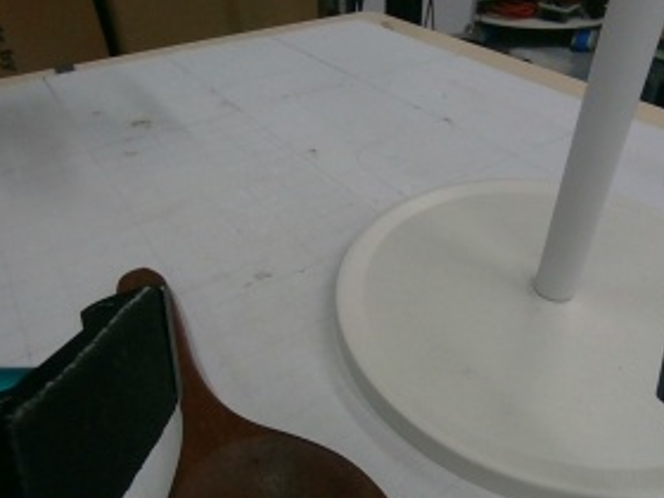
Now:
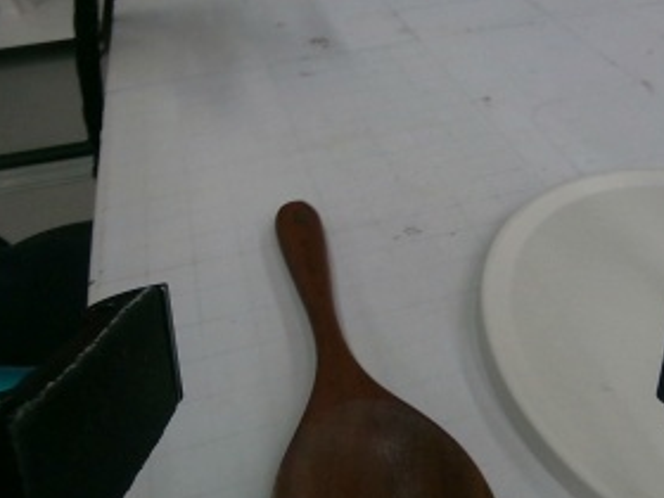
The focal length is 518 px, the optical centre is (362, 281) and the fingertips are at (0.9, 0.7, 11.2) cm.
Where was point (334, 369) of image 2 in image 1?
[202, 419]
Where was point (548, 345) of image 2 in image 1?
[409, 347]
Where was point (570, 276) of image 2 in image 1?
[415, 284]
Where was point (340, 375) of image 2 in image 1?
[210, 424]
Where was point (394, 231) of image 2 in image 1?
[245, 279]
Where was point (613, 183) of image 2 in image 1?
[436, 200]
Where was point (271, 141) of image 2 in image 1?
[102, 219]
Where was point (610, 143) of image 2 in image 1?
[428, 170]
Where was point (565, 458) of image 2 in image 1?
[446, 443]
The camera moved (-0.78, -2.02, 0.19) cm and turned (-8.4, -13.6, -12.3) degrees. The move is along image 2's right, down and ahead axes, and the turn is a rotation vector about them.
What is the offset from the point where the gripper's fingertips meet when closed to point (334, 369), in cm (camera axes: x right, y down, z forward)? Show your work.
Match in image 1: (202, 419)
Lens distortion: small
Corrected for the turn = (202, 419) rotated by (8.4, 13.6, 12.3) degrees = (315, 314)
Disparity in y = 314 − 369 = -55 px
Pixels from centre = 314 − 281 = 33 px
Depth = (focal length × move down − pixels from centre × move ahead) ÷ disparity = (518 × (-2.02) − 33 × 0.19) ÷ (-55) = (-1046.36 − 6.27) ÷ (-55) = -1052.63 ÷ (-55) = 19.1 cm
Right of the camera = (x − centre x) × depth ÷ focal length = (334 − 362) × 19.1 ÷ 518 = -1.0 cm
Down from the camera = (y − centre y) × depth ÷ focal length = (369 − 281) × 19.1 ÷ 518 = 3.2 cm
Offset = (right, down, depth) − fingertips = (-1.0, 3.2, 19.1) − (0.9, 0.7, 11.2) = (-1.9, 2.5, 7.9) cm
Would the fingertips close on that exact spot? no
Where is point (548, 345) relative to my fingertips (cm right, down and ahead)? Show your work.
Match in image 1: (409, 347)
Lens distortion: small
Corrected for the turn = (409, 347) rotated by (8.4, 13.6, 12.3) degrees = (528, 295)
Disparity in y = 295 − 345 = -50 px
Pixels from centre = 295 − 281 = 14 px
Depth = (focal length × move down − pixels from centre × move ahead) ÷ disparity = (518 × (-2.02) − 14 × 0.19) ÷ (-50) = (-1046.36 − 2.66) ÷ (-50) = -1049.02 ÷ (-50) = 21.0 cm
Right of the camera = (x − centre x) × depth ÷ focal length = (548 − 362) × 21.0 ÷ 518 = 7.5 cm
Down from the camera = (y − centre y) × depth ÷ focal length = (345 − 281) × 21.0 ÷ 518 = 2.6 cm
Offset = (right, down, depth) − fingertips = (7.5, 2.6, 21.0) − (0.9, 0.7, 11.2) = (6.6, 1.9, 9.8) cm
Would the fingertips close on that exact spot? no
